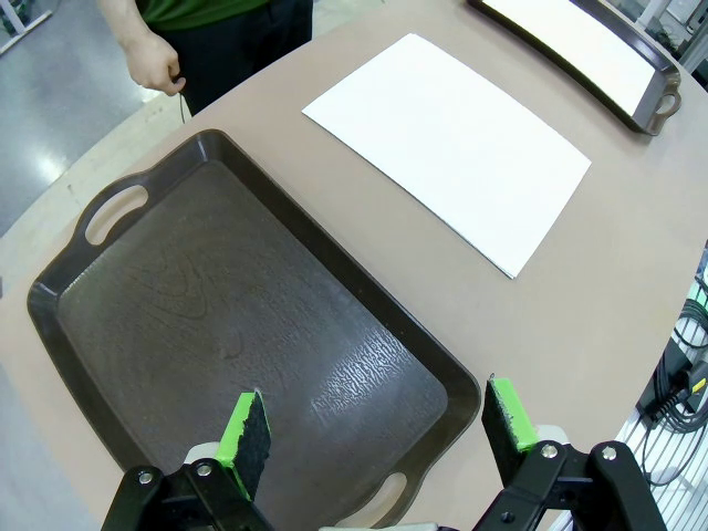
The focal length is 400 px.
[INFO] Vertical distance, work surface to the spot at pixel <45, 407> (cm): 0.0
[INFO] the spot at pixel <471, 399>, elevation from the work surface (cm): 2.0
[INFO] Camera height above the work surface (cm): 36.2
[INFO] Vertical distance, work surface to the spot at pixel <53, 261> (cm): 1.9
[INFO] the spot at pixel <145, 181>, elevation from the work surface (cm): 1.9
